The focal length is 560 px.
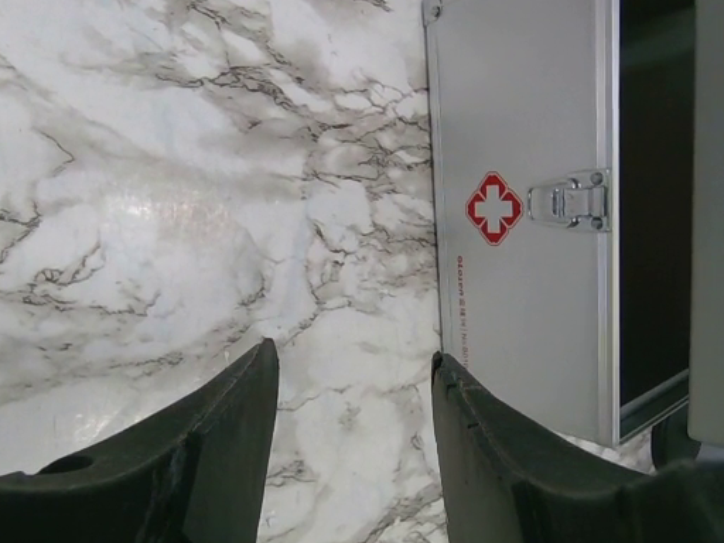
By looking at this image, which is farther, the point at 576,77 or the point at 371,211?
the point at 371,211

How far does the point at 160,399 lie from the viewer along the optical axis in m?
0.25

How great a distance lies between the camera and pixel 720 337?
27.2 cm

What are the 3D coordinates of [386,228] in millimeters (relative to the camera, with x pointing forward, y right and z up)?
(328, 15, 25)

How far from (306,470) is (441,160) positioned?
0.650ft

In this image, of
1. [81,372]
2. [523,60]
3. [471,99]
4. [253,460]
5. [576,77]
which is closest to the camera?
[253,460]

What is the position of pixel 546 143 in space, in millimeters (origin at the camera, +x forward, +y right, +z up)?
(280, 93, 65)

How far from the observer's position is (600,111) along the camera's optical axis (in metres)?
0.26

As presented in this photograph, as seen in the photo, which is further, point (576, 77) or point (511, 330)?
point (511, 330)

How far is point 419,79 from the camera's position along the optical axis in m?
0.34

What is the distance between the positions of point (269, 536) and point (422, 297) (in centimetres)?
16.4

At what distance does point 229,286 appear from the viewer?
26.8 cm

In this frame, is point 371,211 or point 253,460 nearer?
point 253,460

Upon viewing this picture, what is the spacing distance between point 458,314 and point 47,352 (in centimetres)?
22.5

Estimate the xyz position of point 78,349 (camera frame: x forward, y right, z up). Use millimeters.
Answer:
(228, -117, -32)

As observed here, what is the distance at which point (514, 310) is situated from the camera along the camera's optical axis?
31.3 cm

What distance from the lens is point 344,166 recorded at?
30.6cm

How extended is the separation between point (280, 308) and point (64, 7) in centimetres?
15.7

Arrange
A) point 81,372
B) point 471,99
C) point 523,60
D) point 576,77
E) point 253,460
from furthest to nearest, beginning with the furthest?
point 471,99 → point 523,60 → point 576,77 → point 81,372 → point 253,460

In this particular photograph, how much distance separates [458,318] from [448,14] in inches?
7.06

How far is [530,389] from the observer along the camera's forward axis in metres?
0.31

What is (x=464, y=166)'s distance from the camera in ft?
1.07

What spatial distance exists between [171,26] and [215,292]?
4.66 inches
